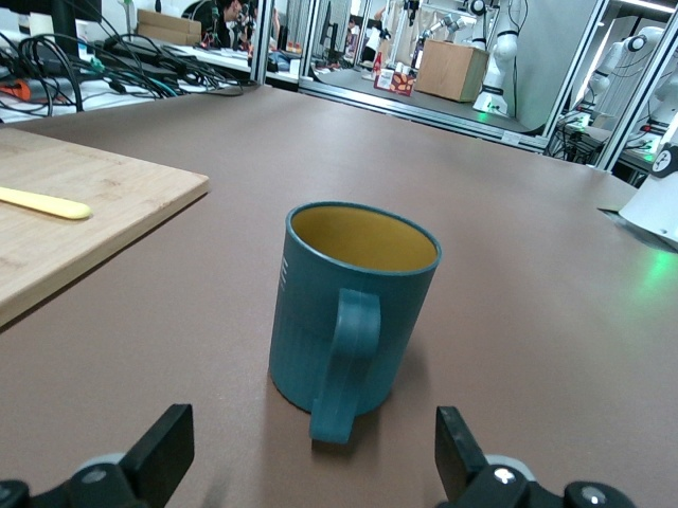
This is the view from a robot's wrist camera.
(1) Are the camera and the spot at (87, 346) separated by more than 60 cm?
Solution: no
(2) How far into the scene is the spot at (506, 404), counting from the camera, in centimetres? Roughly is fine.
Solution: 26 cm
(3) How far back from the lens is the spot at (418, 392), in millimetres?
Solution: 252 mm
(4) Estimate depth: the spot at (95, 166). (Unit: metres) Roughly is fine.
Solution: 0.42 m
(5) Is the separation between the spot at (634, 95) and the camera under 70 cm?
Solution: no
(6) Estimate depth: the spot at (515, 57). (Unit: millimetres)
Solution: 2467 mm
